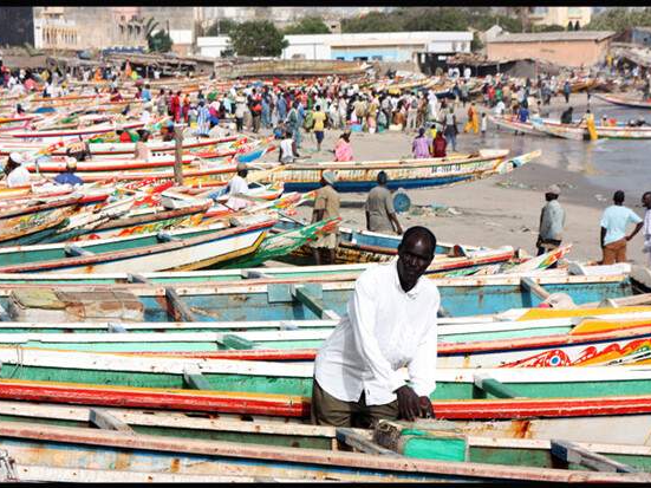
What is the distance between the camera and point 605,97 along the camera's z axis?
2112 inches

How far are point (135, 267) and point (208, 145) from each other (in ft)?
37.4

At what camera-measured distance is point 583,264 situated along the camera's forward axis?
10.6m

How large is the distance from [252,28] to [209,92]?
35957 mm

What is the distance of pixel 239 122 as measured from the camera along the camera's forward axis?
32.4m

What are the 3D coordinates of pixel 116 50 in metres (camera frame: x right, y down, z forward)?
(-17.83, -16.52, 75.09)

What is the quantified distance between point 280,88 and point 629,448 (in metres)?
43.4

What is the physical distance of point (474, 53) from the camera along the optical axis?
252ft

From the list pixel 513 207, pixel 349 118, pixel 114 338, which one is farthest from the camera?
pixel 349 118

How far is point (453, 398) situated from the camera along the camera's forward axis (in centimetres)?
645

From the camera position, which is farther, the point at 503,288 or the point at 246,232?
the point at 246,232

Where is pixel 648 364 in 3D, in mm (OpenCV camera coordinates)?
(2736, 1022, 7465)

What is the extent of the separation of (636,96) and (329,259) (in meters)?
55.6

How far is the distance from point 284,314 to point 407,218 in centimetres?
881

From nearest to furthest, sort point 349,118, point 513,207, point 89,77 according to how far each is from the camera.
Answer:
1. point 513,207
2. point 349,118
3. point 89,77

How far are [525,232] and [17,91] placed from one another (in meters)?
31.4

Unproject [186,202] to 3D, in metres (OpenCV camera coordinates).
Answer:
(-2.17, -0.64, 13.69)

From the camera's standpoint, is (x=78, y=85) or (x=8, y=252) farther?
(x=78, y=85)

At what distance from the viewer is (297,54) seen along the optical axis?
7832cm

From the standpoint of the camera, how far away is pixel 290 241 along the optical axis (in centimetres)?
1197

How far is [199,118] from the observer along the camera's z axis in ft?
98.3

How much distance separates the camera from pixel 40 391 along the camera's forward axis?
5.61m

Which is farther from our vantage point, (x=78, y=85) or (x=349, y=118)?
(x=78, y=85)
